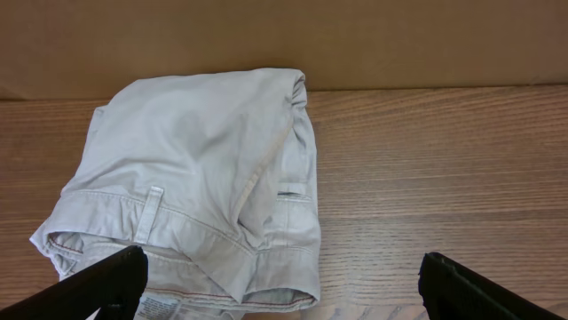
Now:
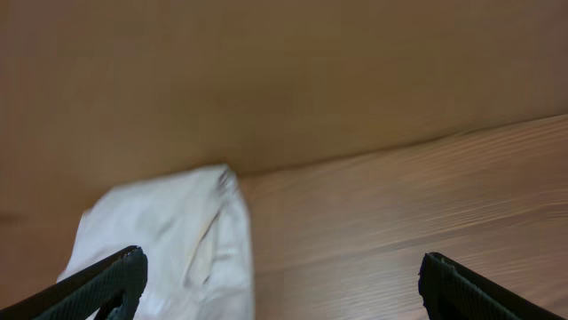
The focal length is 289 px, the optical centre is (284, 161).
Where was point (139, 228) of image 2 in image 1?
[176, 137]
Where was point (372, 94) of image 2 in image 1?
out of view
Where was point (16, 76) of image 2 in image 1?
out of view
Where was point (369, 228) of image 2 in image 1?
[477, 184]
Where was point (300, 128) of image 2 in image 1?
[426, 26]
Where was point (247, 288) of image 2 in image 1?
[317, 238]
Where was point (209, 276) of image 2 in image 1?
[270, 217]
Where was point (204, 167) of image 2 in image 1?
[268, 69]
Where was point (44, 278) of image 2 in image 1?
[48, 183]
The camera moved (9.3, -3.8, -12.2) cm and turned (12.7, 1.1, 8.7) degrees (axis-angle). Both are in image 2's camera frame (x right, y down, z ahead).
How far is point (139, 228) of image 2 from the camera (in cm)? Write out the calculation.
Same point in image 1: (176, 137)
Lens distortion: small
With the camera's turn undone = (176, 137) rotated by (-12.7, -1.1, -8.7) degrees = (171, 219)
Parallax in x = 171 - 139 = 32 px
Pixels from centre = 171 - 284 = -113 px
Depth = (focal length · move right - pixels from centre · move ahead) / parallax = (289 · 9.3 - (-113) · (-12.2)) / 32 = (2687.7 - 1378.6) / 32 = 1309.1 / 32 = 40.9 cm
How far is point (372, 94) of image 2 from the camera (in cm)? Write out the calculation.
Same point in image 1: out of view, so can't triangulate
Depth ≈ 40.0 cm
